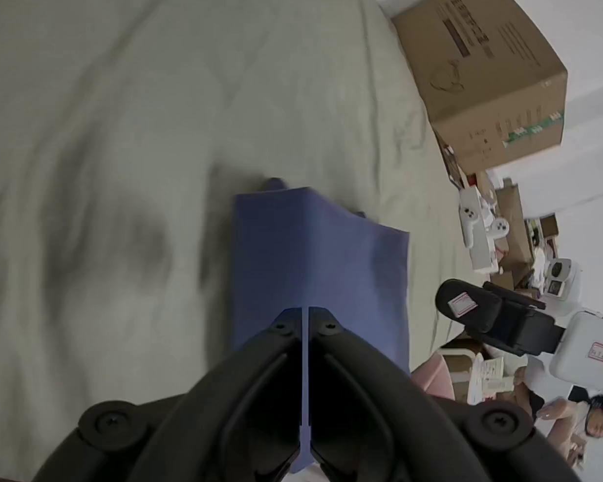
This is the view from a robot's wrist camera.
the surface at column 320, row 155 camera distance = 11 inches.
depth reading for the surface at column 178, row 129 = 7 inches.
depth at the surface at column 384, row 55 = 23 inches.
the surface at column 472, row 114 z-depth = 27 inches.
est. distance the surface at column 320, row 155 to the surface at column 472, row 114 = 28 inches.
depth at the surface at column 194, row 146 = 7 inches.
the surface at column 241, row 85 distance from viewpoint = 9 inches.
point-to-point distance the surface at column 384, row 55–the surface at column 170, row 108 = 25 inches.
